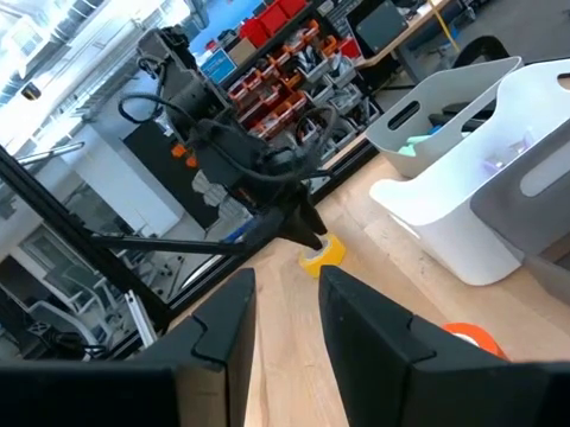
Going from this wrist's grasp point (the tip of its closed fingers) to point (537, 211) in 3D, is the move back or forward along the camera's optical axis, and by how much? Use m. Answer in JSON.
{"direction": "forward", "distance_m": 0.182}

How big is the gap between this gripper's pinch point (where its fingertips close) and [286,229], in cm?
39.0

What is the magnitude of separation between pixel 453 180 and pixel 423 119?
20.0 cm

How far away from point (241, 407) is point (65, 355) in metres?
0.89

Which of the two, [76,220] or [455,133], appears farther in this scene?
[76,220]

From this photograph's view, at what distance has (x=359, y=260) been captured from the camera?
48.5 cm

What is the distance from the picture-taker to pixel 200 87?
467mm

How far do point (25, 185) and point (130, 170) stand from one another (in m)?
4.22

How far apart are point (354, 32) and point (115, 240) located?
1.92m

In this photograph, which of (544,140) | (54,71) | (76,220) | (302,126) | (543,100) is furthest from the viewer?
(54,71)

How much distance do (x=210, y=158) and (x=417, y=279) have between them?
0.25 m

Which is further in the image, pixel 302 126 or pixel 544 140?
pixel 302 126

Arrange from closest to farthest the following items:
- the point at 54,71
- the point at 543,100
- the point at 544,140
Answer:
1. the point at 544,140
2. the point at 543,100
3. the point at 54,71

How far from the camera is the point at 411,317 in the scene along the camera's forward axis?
75mm

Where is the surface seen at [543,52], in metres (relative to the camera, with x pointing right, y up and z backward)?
(1.715, 1.077, -2.726)

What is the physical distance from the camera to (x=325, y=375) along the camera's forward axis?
362mm

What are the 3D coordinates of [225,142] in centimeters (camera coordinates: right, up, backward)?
(-6.7, 7.7, -41.5)

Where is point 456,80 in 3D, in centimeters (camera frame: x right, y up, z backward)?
(22.9, 18.0, -53.9)

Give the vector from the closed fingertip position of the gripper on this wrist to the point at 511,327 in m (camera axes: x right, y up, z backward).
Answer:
(0.156, -0.061, -0.170)

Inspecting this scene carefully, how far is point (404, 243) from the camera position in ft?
1.47

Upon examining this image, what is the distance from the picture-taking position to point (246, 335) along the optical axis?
77 mm

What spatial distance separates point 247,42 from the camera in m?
2.18

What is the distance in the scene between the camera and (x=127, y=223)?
4688mm

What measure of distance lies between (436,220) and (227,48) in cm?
215.9

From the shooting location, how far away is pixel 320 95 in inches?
88.01

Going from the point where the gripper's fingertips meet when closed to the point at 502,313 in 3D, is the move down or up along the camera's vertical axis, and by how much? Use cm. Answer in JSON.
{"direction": "down", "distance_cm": 5.4}

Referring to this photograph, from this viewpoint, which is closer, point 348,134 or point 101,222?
point 348,134
